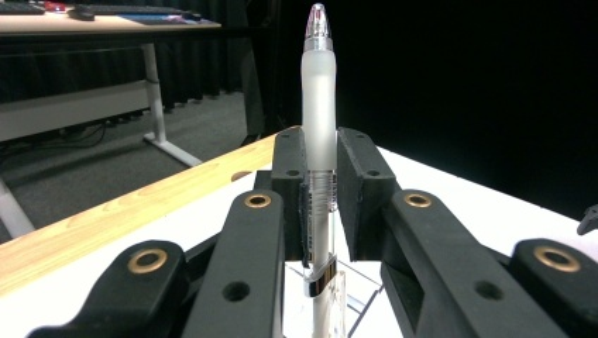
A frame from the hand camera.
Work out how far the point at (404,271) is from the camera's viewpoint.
It's about 7 cm away.

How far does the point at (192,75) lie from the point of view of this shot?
I'd estimate 248 cm.

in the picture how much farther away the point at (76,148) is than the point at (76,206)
Approximately 42 cm.

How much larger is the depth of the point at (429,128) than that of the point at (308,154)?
Looks like 70 cm.

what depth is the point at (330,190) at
Approximately 10 cm.

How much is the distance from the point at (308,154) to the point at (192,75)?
Around 265 cm.

